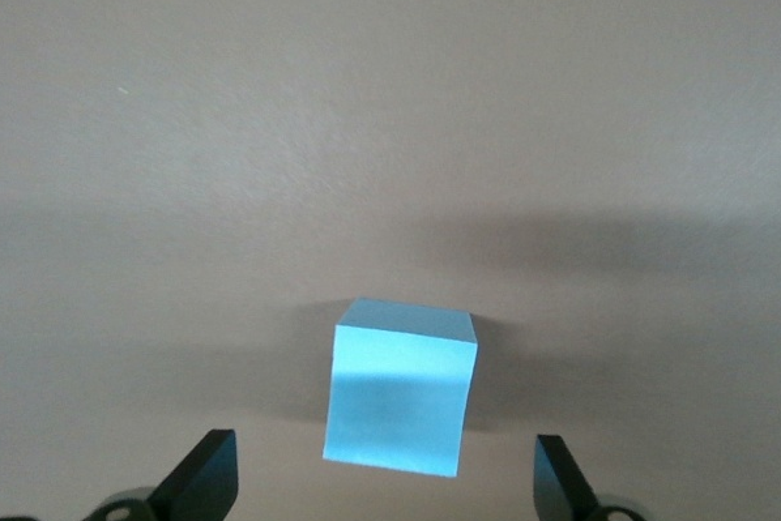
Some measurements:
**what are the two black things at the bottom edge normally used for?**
gripping and picking things up

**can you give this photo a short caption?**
blue block between open gripper fingers

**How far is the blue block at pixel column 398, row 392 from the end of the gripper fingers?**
39 mm

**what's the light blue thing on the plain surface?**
it's a plain cube-shaped block.

